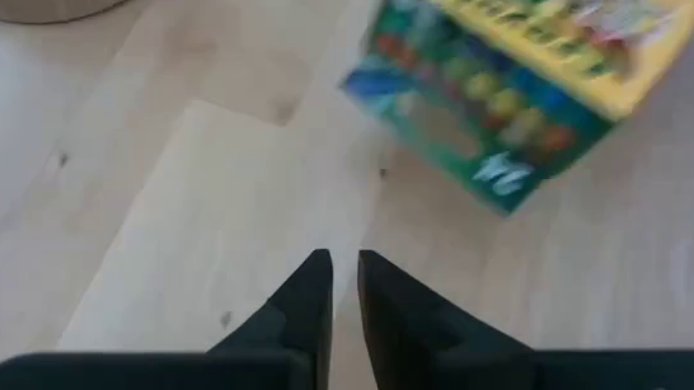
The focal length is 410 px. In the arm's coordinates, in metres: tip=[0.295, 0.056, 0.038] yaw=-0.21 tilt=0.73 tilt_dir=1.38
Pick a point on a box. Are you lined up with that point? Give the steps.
Box: pixel (551, 22)
Spot straight below the gripper: (339, 297)
Offset right in the image ~ 0.050 m
Offset up in the image ~ 0.056 m
Image right, in the arm's axes = (cos(yaw), sin(yaw)) = (cos(-0.21), sin(-0.21)) = (0.978, -0.208)
Image up, in the arm's axes = (-sin(yaw), cos(yaw)) = (0.208, 0.978)
Move = offset right * image right + offset up * image up = 0.050 * (0.978, -0.208) + 0.056 * (0.208, 0.978) = (0.061, 0.044) m
Goal = tip + move = (0.295, 0.056) + (0.061, 0.044) = (0.356, 0.100) m
Length of the move = sqrt(0.061**2 + 0.044**2) = 0.075 m
Lined up (within 0.02 m)? 0.075 >= 0.02, so no
